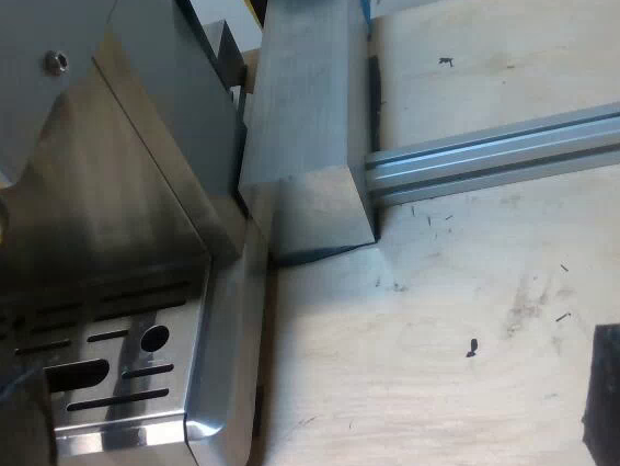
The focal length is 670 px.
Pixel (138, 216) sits 41.9 centimetres from the camera.
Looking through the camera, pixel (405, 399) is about 39.4 centimetres away.
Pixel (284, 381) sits 42.8 centimetres from the camera.
